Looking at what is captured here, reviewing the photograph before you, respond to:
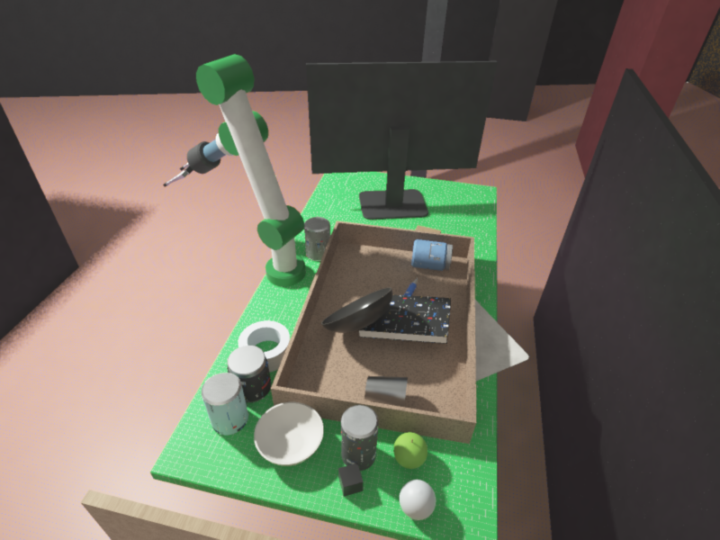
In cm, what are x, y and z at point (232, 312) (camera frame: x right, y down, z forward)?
(-55.8, 18.7, 204.5)

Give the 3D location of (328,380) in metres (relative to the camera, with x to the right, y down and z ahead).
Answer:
(-0.068, 0.243, 1.027)

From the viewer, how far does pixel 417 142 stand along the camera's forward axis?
1443mm

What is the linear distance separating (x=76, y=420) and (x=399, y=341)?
1250 millimetres

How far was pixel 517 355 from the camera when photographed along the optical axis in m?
1.096

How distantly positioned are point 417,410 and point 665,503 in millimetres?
455

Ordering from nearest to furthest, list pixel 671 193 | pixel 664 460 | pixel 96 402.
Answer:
pixel 664 460
pixel 671 193
pixel 96 402

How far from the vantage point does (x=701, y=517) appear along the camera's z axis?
2.349ft

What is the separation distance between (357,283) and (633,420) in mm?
707

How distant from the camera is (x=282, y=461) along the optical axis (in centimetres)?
87.5

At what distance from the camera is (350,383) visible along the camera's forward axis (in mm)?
1021

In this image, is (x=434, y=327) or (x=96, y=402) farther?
(x=96, y=402)

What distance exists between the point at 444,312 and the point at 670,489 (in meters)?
0.532

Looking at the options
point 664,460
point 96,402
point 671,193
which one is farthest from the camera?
point 96,402

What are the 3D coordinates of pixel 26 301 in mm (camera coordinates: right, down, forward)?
(-1422, 136, 1990)

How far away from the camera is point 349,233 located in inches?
54.57

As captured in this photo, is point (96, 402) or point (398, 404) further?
point (96, 402)

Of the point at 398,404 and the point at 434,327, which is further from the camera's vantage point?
the point at 434,327

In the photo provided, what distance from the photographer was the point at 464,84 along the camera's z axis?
52.84 inches

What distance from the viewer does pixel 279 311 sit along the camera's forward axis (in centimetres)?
118.9

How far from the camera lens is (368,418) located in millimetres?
822

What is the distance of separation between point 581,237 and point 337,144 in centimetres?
85.4

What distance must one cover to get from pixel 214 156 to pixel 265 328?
18.73 inches
